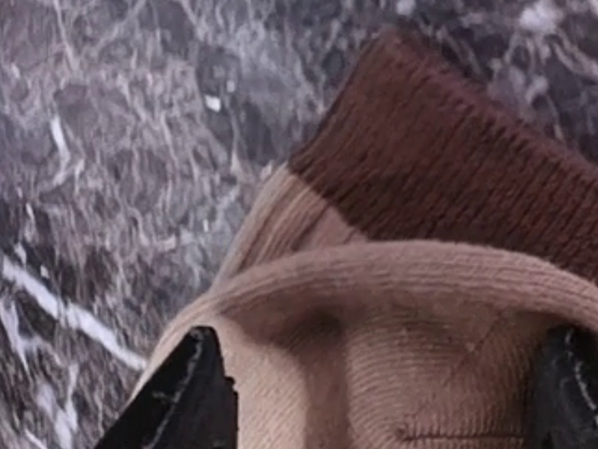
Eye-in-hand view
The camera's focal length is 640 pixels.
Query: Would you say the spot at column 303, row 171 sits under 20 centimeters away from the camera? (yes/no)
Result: Yes
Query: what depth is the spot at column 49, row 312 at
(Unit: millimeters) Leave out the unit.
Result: 150
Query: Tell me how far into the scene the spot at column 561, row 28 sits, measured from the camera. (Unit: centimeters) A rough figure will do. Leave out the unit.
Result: 9
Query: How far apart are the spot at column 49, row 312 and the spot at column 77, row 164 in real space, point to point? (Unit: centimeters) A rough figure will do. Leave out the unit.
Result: 4
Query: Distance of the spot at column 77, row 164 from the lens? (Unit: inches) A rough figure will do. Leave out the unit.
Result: 5
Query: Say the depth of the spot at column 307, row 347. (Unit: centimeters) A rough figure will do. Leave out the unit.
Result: 11
